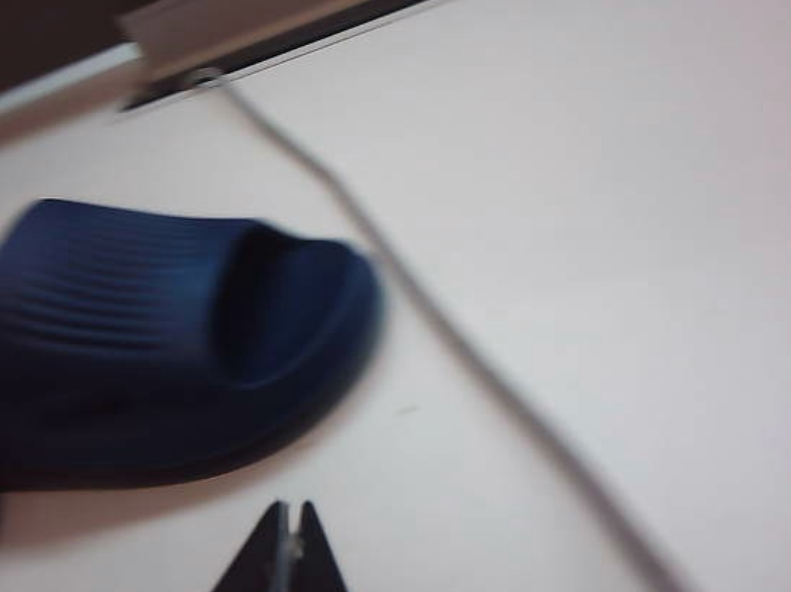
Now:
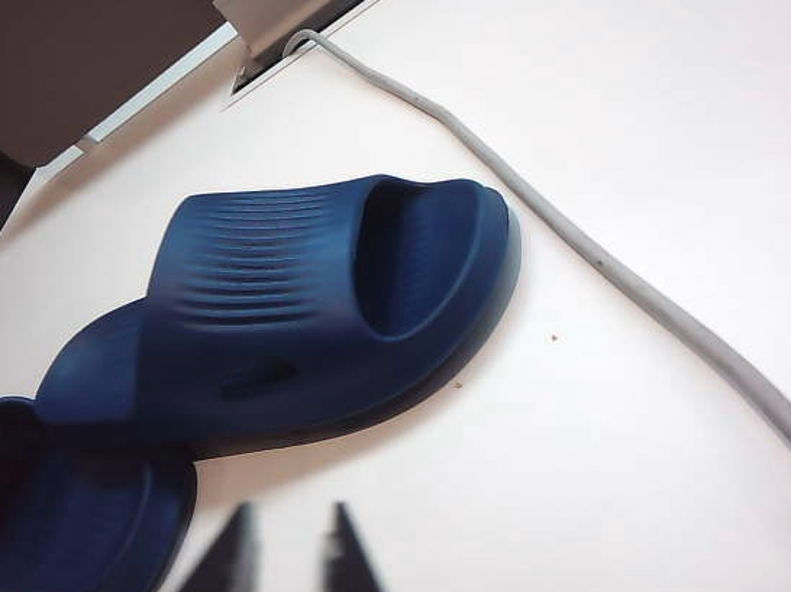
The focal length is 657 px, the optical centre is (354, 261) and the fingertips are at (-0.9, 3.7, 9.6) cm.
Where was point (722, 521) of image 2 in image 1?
out of view
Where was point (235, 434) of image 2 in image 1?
[52, 466]
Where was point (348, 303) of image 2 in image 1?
[199, 341]
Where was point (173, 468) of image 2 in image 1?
out of view
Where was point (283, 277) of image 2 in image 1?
[132, 302]
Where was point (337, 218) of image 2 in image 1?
[203, 253]
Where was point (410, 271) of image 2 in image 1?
[273, 320]
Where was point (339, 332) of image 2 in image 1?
[184, 370]
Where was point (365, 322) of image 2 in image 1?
[215, 364]
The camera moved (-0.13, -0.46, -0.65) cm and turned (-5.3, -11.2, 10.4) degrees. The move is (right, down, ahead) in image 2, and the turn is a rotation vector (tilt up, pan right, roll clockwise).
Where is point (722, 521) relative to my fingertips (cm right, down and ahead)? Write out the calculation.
Match in image 1: out of view, so can't triangulate
Estimated depth ≈ 18.0 cm
Right of the camera = (x − centre x) × depth ÷ focal length = (722 − 354) × 18.0 ÷ 657 = 10.1 cm
Down from the camera = (y − centre y) × depth ÷ focal length = (521 − 261) × 18.0 ÷ 657 = 7.1 cm
From the fingertips = (right, down, depth) − fingertips = (10.1, 7.1, 18.0) − (-0.9, 3.7, 9.6) = (11.0, 3.4, 8.4) cm
Between the fingers? no
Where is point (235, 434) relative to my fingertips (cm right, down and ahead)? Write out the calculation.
Match in image 1: (52, 466)
Lens distortion: small
Corrected for the turn = (52, 466) rotated by (5.3, 11.2, -10.4) degrees = (234, 426)
Parallax in y = 426 − 434 = -8 px, too small to triangulate
Estimated depth ≈ 30.1 cm
Right of the camera = (x − centre x) × depth ÷ focal length = (235 − 354) × 30.1 ÷ 657 = -5.5 cm
Down from the camera = (y − centre y) × depth ÷ focal length = (434 − 261) × 30.1 ÷ 657 = 7.9 cm
From the fingertips = (right, down, depth) − fingertips = (-5.5, 7.9, 30.1) − (-0.9, 3.7, 9.6) = (-4.6, 4.2, 20.5) cm
Between the fingers? no
